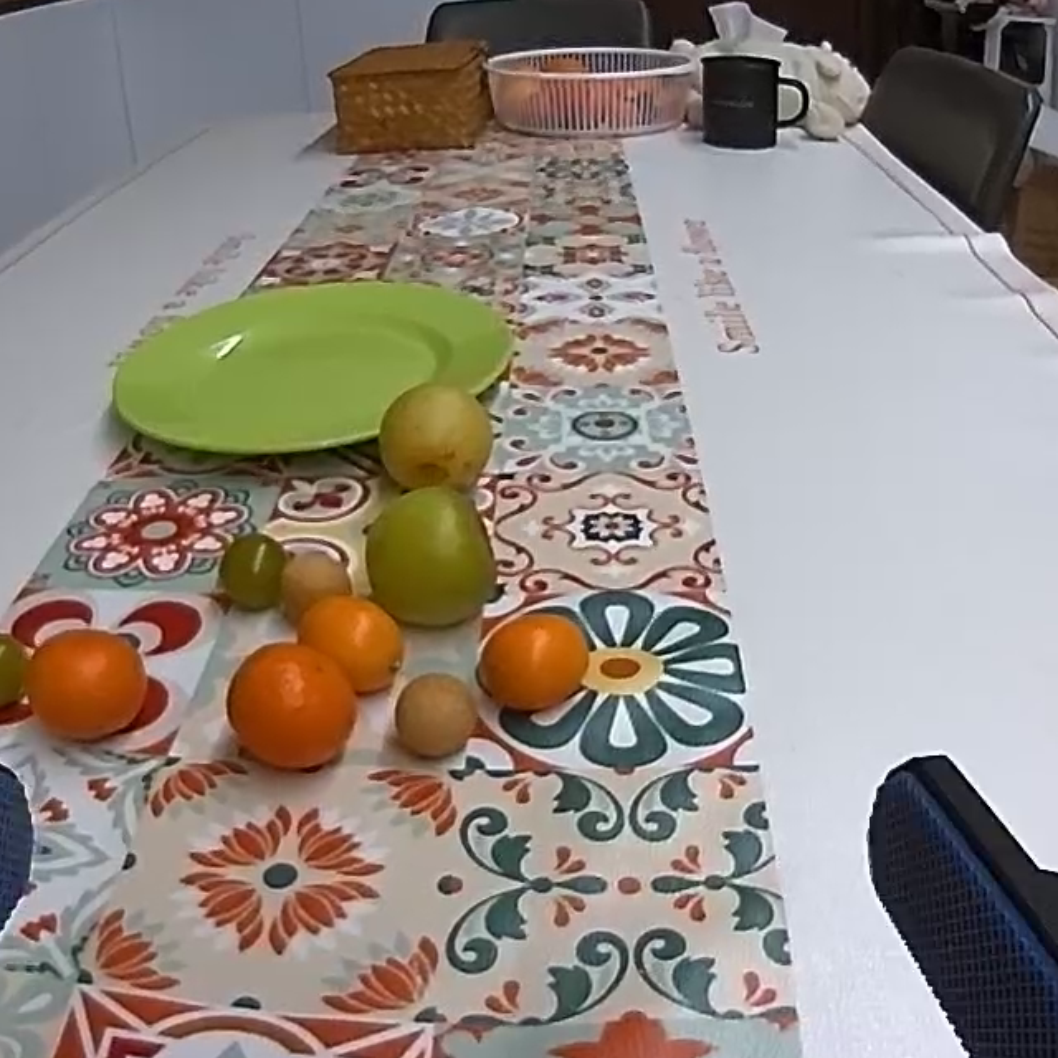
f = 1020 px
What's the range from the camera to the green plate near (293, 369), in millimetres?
577 mm
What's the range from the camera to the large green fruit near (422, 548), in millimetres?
353 mm
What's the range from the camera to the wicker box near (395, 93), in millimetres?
1078 mm
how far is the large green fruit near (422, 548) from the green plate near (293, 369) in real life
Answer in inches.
9.9 in
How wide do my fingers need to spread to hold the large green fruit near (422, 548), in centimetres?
4.4 cm
